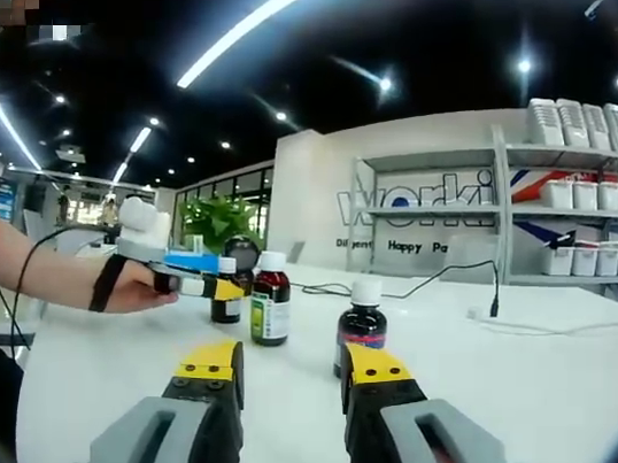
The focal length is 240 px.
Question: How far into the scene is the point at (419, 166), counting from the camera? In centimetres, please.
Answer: 243.2

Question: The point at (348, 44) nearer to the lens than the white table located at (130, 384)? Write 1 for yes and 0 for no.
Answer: 0

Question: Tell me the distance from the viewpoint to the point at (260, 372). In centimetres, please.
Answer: 21.0

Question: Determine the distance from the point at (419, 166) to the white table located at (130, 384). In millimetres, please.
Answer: 2814

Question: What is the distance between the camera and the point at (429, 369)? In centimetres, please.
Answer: 21.4

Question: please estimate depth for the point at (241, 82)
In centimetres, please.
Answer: 252.0

